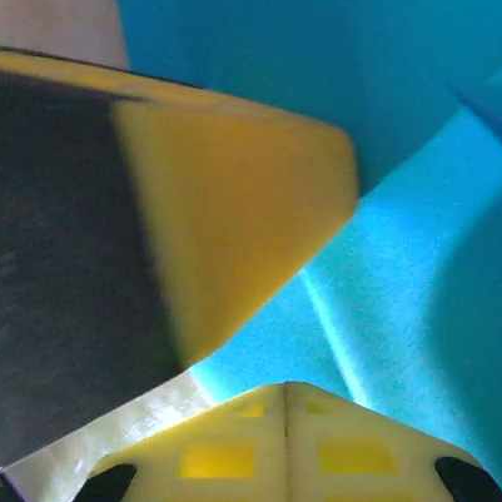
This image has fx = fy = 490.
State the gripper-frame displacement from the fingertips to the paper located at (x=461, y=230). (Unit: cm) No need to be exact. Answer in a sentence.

Relative to the jaws and in their own frame, the paper located at (x=461, y=230) is 3 centimetres to the right, 4 centimetres up and 0 centimetres back.

